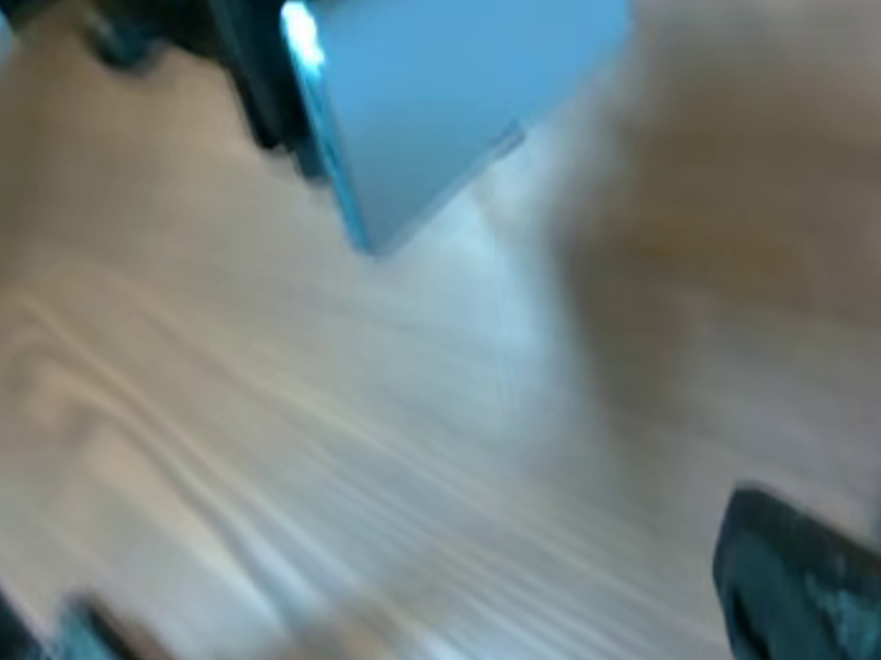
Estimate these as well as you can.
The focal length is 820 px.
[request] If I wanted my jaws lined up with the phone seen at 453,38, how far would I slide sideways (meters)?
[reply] right: 0.034 meters
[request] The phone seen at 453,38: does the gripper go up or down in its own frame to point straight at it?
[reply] up
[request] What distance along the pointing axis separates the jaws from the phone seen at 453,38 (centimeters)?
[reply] roughly 15.3 centimeters
